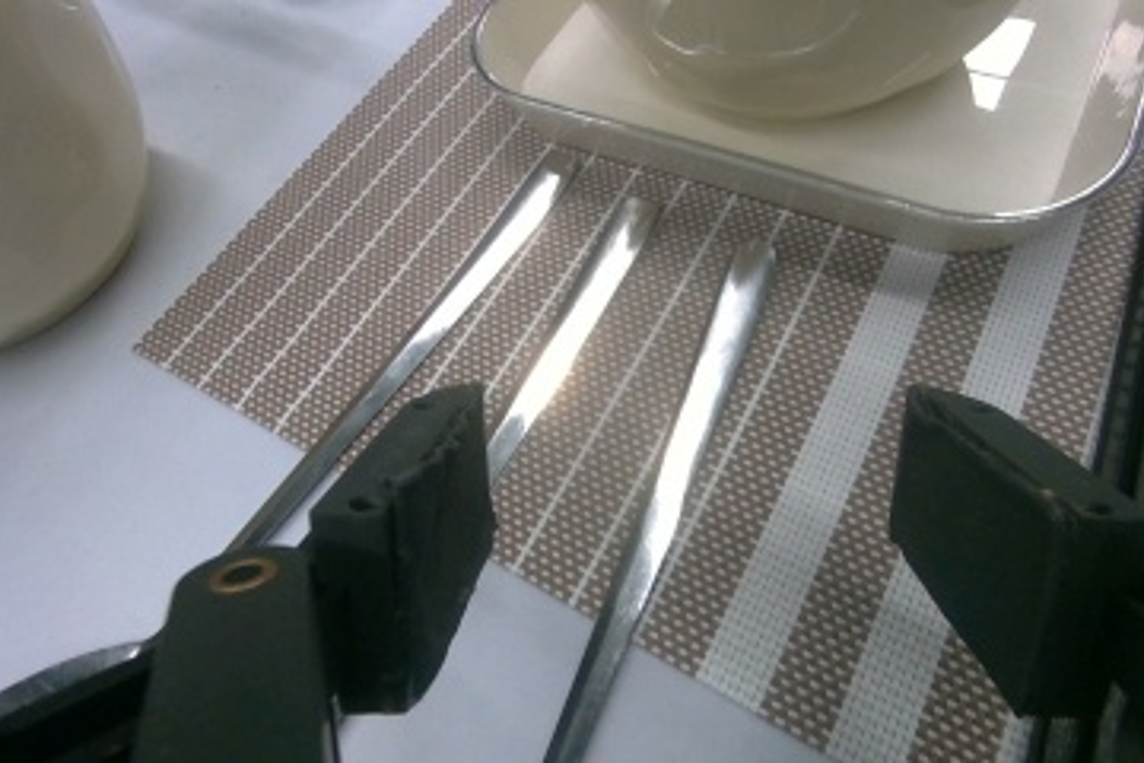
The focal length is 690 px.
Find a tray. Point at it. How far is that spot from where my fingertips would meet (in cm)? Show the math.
Where the fingertips would meet: at (683, 422), depth ≈ 11.2 cm
Tray: at (954, 166), depth ≈ 15.6 cm
Forward = object depth - fingertip depth = 15.6 - 11.2 = 4.4 cm
Right of the fingertips ≈ 6.5 cm
Down from the fingertips ≈ -5.5 cm
Distance = sqrt(forward^2 + right^2 + down^2) = sqrt(4.4^2 + 6.5^2 + (-5.5)^2) = 9.6 cm
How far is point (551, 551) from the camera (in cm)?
12.9
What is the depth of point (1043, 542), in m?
0.07
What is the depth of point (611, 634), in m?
0.12
